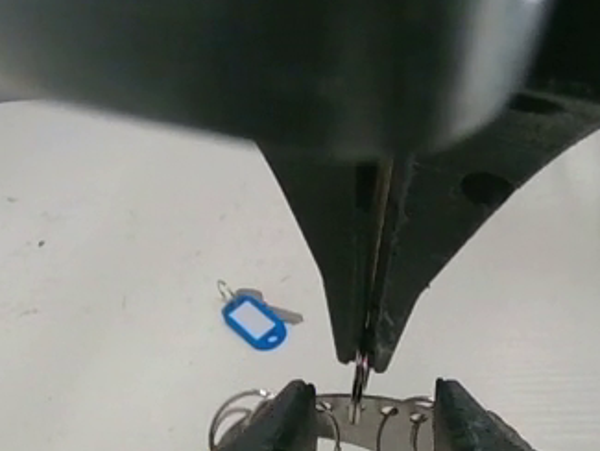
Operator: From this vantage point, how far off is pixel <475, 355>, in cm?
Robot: 37
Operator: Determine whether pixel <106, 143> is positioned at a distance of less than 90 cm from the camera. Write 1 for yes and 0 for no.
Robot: 1
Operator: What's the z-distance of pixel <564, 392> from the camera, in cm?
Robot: 34
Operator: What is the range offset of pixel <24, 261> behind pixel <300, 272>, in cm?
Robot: 9
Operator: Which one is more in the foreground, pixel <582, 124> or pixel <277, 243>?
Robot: pixel <582, 124>
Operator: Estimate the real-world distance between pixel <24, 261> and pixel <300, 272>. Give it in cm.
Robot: 22
